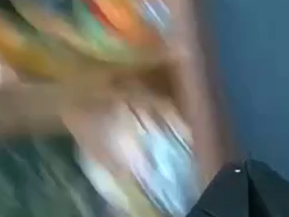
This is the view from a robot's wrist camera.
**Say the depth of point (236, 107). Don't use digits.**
fifteen centimetres

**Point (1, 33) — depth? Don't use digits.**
twenty-one centimetres

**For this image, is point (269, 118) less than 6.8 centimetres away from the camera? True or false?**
false

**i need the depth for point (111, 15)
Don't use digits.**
eighteen centimetres

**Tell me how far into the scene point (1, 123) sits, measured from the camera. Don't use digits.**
nineteen centimetres

